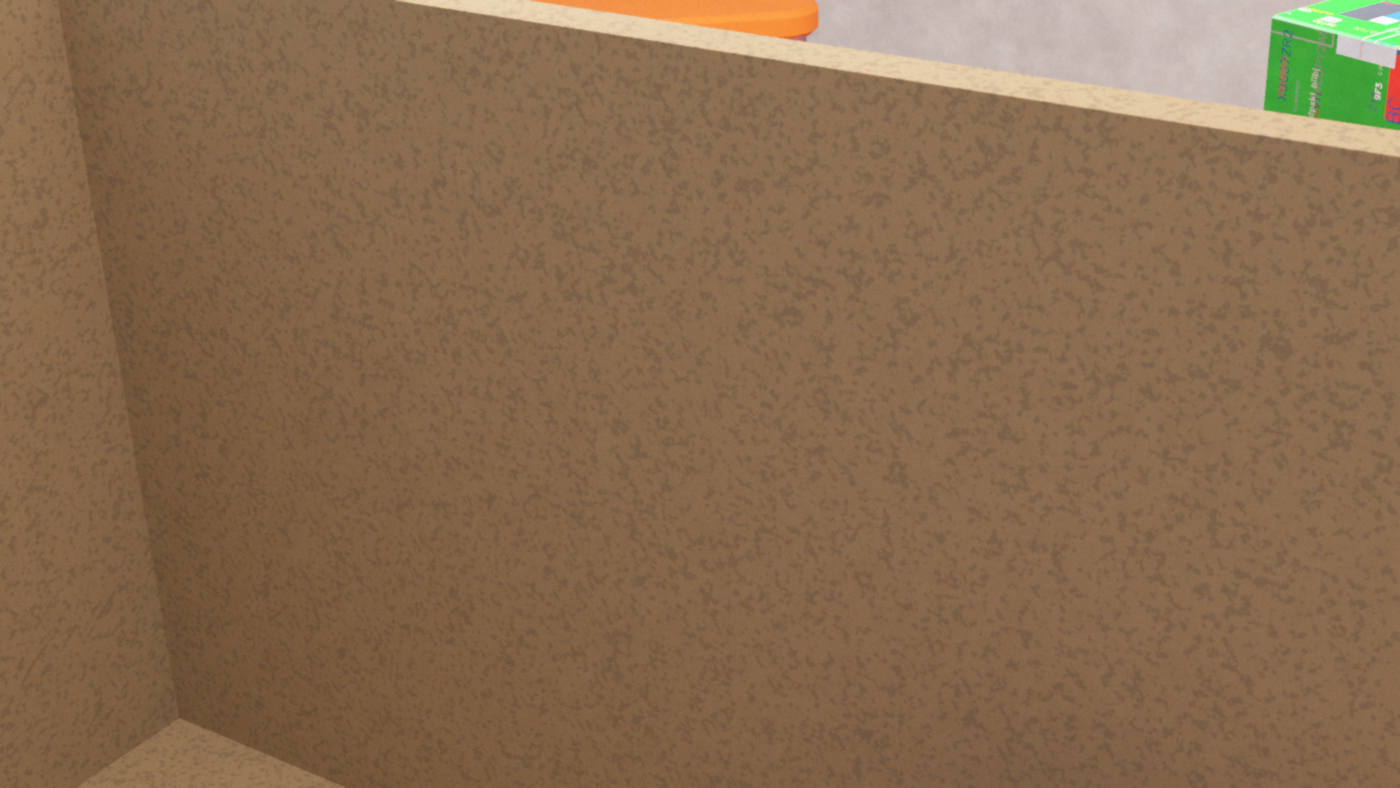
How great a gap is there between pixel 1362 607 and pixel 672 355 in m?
0.144

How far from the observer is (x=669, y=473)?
1.426ft

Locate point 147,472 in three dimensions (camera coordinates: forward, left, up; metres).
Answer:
(0.538, 0.145, -0.021)

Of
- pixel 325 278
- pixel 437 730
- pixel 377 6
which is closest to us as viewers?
pixel 377 6

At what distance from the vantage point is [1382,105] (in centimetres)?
67.7

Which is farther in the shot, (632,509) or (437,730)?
(437,730)

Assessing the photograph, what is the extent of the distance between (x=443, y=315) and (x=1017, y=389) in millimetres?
139

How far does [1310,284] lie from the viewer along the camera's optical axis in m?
0.338

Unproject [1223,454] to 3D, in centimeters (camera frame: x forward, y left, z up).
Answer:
(35.9, -9.2, -1.1)

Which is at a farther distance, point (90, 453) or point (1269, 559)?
point (90, 453)

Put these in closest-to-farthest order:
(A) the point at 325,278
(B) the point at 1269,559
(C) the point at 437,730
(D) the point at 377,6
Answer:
(B) the point at 1269,559, (D) the point at 377,6, (A) the point at 325,278, (C) the point at 437,730

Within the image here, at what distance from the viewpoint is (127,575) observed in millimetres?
546

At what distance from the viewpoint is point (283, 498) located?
0.511 meters

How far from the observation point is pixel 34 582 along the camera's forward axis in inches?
20.44

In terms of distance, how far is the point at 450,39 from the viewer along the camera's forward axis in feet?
1.384

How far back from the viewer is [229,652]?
0.549 meters

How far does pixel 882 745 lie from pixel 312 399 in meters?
0.161

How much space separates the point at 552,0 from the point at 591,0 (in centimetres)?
4.0

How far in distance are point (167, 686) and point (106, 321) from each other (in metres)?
0.110

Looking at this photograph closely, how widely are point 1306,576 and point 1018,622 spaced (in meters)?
0.060

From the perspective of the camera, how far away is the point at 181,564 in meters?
0.546

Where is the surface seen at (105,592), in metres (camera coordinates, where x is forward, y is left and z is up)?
(0.540, 0.156, -0.052)
